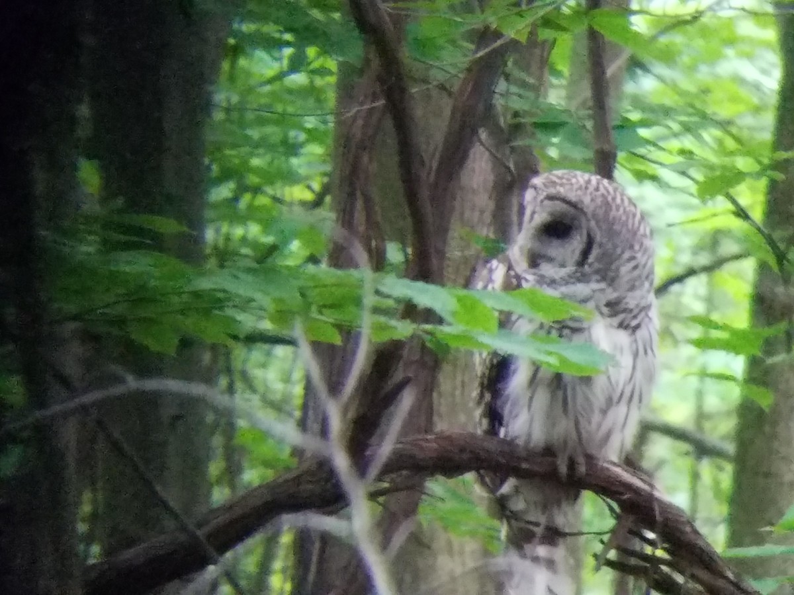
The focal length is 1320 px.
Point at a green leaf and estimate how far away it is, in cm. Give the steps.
Pixel: (733, 336)
Endpoints: (690, 340), (783, 330)
Span in the image = sqrt((783 - 690)^2 + (340 - 330)^2) = 94 px
Real span ≈ 10.0 cm
Depth = focal length * real span / span in the image = 1320 * 10.0 / 94 = 140.4 cm
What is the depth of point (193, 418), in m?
1.116
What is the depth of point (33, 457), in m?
0.957
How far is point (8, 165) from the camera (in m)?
0.926
